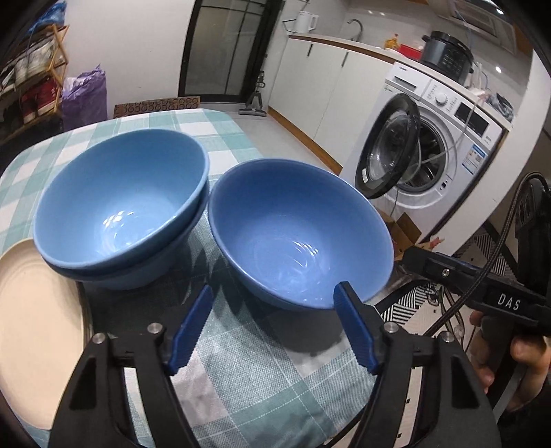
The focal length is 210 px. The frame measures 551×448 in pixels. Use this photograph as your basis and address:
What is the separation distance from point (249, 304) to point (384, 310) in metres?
0.766

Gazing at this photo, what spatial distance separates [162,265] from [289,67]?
6.332 feet

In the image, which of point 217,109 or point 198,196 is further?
point 217,109

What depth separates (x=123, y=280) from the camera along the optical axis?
0.105 m

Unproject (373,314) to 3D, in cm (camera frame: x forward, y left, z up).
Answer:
(7.9, -4.3, -3.7)

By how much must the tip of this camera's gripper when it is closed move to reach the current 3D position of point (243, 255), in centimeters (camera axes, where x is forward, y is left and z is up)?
(8.1, 3.0, 0.8)

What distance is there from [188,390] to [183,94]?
6.396 ft

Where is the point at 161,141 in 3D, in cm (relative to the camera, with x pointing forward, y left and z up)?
(18.4, 11.7, 9.1)

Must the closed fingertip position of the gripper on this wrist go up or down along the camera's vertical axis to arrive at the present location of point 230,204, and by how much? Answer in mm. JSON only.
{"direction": "up", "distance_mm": 58}

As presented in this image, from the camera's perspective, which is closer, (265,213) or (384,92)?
(265,213)

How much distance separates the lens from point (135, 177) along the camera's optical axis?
7.73 inches

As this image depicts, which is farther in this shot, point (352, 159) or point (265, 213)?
point (352, 159)

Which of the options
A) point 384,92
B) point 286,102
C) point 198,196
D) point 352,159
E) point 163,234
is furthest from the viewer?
point 286,102

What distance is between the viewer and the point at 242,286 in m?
0.208

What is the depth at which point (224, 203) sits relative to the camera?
7.06 inches

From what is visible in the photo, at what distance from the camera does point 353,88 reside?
3.310 feet

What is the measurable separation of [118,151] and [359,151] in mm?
1086

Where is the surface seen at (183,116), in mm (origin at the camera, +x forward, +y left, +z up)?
(441, 226, 279)

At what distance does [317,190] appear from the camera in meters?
0.240

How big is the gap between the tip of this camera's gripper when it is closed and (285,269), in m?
0.098

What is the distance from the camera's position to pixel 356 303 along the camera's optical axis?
0.290ft

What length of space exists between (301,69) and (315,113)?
1.422ft

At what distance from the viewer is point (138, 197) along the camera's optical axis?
7.95 inches

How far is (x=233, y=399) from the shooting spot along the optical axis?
5.20 inches

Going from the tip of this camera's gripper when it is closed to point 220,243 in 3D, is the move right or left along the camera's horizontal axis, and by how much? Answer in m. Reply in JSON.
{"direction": "left", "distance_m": 0.033}

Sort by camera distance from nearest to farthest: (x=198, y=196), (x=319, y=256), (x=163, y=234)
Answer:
(x=163, y=234) → (x=198, y=196) → (x=319, y=256)

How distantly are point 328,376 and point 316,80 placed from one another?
1.635 meters
